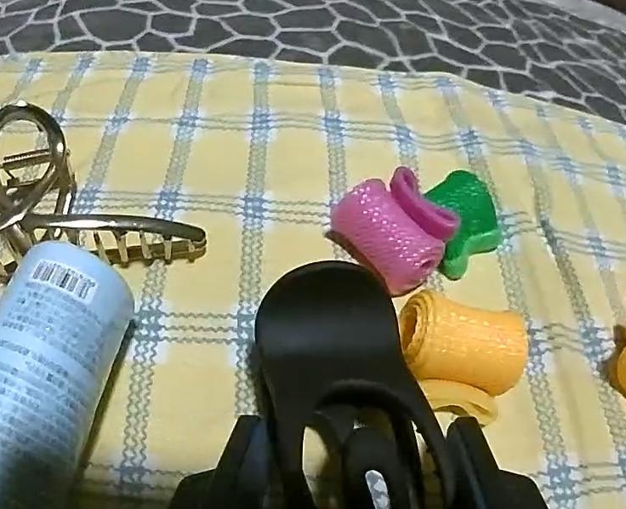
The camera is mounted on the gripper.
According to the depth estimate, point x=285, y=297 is 123 mm from the camera.
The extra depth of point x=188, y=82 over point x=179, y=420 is 90 mm.
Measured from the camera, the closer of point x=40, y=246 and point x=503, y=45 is point x=40, y=246.
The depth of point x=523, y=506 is 77 mm.
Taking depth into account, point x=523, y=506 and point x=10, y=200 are 158 mm apart.
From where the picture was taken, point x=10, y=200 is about 143 mm away.
